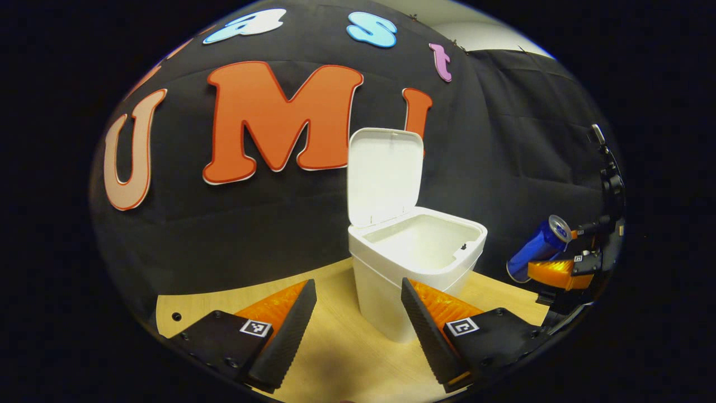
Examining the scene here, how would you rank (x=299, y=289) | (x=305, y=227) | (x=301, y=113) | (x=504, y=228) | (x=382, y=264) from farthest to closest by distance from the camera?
(x=504, y=228) → (x=305, y=227) → (x=301, y=113) → (x=382, y=264) → (x=299, y=289)

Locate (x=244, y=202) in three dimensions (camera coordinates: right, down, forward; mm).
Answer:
(-257, -8, 347)

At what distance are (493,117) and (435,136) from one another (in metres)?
0.535

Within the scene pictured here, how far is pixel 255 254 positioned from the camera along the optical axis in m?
0.399

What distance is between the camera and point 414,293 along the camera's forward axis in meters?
0.113

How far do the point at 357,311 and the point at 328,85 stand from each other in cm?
65.8

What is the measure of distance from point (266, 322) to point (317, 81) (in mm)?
483

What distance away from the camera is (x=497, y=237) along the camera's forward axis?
739 millimetres

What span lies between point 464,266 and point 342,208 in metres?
0.363

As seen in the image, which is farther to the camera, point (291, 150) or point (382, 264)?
point (291, 150)

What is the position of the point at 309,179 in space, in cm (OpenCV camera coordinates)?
(-11.9, -7.2, 42.4)

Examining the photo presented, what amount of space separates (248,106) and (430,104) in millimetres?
648

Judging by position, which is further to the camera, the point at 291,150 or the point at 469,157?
the point at 469,157

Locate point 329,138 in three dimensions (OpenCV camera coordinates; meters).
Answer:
(-0.069, -0.183, 0.398)

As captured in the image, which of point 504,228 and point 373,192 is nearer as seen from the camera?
point 373,192

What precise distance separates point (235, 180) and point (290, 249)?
0.856ft

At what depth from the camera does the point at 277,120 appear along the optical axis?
31.3 centimetres

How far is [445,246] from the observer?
35.1 centimetres

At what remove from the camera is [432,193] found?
0.708 metres

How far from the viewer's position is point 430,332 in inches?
2.66

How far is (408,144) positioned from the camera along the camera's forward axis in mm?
355

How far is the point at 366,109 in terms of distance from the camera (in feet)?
1.423

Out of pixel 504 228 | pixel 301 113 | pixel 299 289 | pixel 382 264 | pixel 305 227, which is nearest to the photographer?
pixel 299 289
